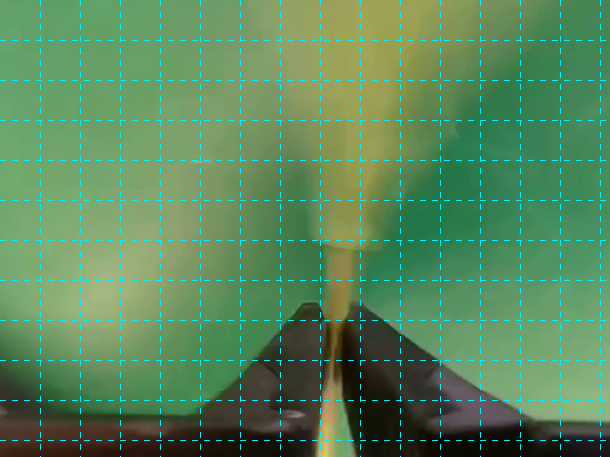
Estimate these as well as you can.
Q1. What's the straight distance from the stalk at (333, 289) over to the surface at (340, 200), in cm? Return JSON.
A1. {"estimate_cm": 2.3}

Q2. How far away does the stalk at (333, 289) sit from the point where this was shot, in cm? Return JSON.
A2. {"estimate_cm": 11.5}

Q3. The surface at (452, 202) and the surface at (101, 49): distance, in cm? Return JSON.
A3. {"estimate_cm": 8.7}

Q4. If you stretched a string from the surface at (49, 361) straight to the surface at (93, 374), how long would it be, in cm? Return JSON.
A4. {"estimate_cm": 1.5}

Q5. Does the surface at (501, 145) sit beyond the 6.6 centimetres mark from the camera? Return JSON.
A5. {"estimate": true}

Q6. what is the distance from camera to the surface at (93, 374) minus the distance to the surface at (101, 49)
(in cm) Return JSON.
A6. {"estimate_cm": 2.9}

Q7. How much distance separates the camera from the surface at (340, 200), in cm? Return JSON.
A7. {"estimate_cm": 10.9}

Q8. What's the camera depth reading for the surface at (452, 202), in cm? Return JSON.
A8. {"estimate_cm": 10.6}

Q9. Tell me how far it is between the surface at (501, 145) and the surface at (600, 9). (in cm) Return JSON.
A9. {"estimate_cm": 2.9}

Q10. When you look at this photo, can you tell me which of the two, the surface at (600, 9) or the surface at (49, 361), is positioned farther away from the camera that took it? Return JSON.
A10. {"estimate": "surface at (49, 361)"}

